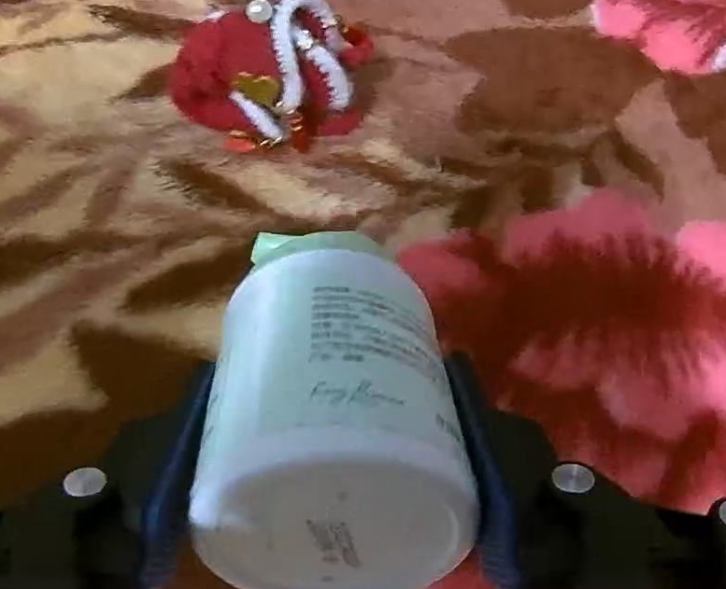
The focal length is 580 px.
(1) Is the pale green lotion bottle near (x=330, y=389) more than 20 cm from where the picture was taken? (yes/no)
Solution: no
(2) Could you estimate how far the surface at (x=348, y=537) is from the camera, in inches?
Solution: Maybe 3.3 in.
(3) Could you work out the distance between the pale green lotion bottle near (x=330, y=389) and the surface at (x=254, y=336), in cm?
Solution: Best guess: 2.3 cm.
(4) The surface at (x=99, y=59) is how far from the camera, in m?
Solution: The depth is 0.215 m.
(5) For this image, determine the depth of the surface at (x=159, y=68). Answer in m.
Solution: 0.215 m from the camera.
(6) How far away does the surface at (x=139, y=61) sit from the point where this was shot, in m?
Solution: Depth: 0.216 m.
